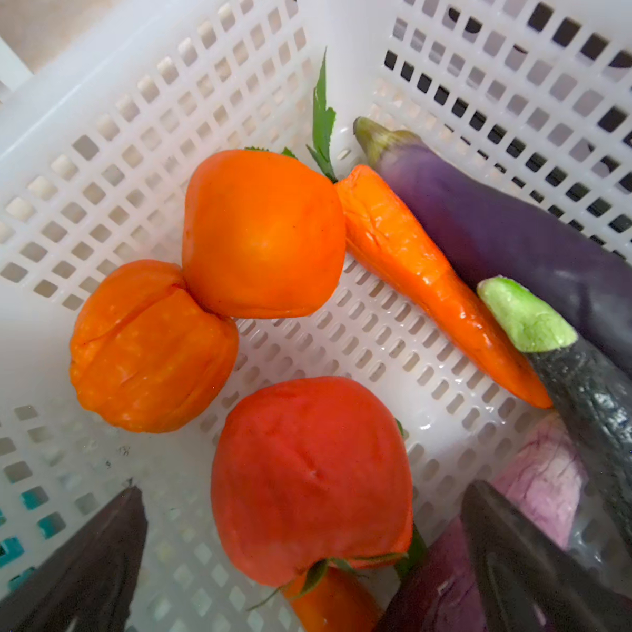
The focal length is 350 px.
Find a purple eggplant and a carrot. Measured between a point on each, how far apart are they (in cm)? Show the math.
Purple eggplant: at (495, 235), depth ≈ 15.4 cm
Carrot: at (389, 244), depth ≈ 16.8 cm
Offset in the image plane ≈ 4.3 cm
Depth offset = 16.8 − 15.4 = 1.4 cm
Distance = √(offset in the image plane² + depth offset²) = √(4.3² + 1.4²) = 4.5 cm
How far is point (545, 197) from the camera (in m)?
0.166
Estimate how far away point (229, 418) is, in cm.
13.1
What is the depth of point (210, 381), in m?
0.147
